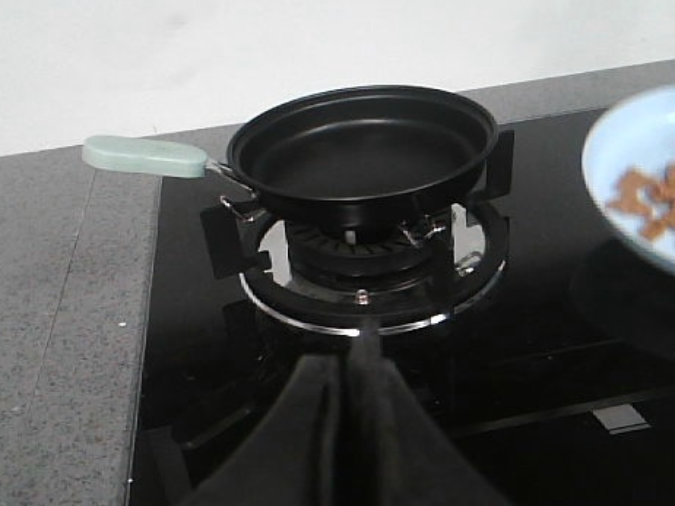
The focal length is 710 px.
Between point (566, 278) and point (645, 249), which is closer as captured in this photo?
point (645, 249)

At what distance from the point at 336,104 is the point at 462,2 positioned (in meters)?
0.251

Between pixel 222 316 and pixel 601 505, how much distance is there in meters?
0.239

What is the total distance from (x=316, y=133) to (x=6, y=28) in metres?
0.320

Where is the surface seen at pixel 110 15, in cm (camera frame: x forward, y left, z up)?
(63.4, 19.9, 20.8)

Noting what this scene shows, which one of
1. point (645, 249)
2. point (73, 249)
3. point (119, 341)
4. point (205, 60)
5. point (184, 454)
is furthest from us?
point (205, 60)

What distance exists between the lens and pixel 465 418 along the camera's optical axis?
1.162 feet

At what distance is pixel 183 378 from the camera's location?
40.1 cm

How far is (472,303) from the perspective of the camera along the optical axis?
0.424 m

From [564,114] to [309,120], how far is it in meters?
0.274

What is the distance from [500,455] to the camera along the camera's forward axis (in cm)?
33.3

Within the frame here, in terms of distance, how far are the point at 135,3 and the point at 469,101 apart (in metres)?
0.334

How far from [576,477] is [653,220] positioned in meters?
0.200

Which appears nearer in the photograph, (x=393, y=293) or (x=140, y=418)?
(x=140, y=418)

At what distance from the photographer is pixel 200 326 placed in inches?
17.20

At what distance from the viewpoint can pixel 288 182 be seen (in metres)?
0.456

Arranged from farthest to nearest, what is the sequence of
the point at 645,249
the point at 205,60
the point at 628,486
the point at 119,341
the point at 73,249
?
the point at 205,60 → the point at 73,249 → the point at 119,341 → the point at 645,249 → the point at 628,486

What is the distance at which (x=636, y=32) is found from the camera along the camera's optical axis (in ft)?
2.359

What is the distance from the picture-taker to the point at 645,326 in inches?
15.63

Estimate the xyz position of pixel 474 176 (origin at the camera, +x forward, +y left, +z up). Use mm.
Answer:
(393, -75, 42)

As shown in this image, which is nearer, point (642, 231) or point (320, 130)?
point (642, 231)

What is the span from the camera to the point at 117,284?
490 mm

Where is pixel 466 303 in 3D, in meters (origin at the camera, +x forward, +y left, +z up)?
(0.422, -0.077, -0.030)
